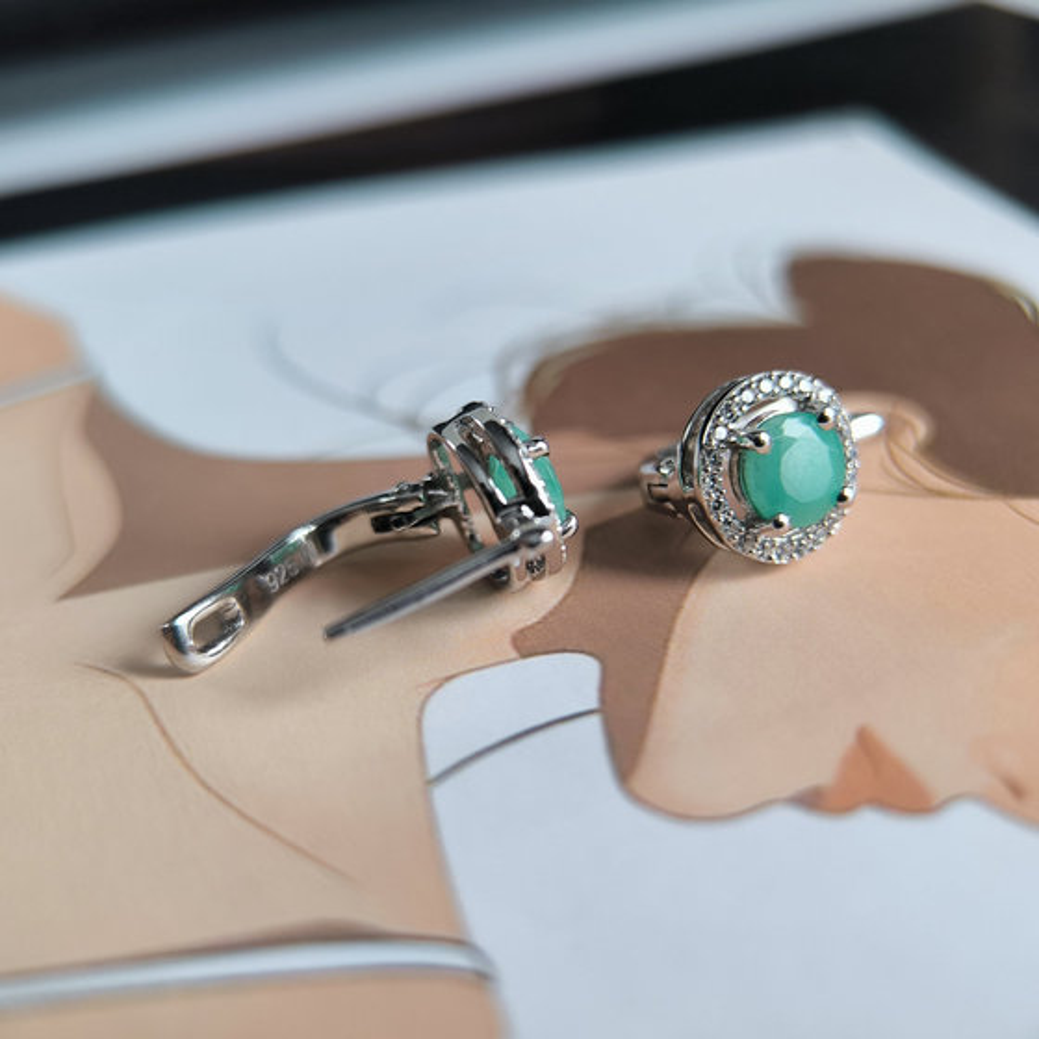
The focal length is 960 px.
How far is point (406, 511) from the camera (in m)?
0.045
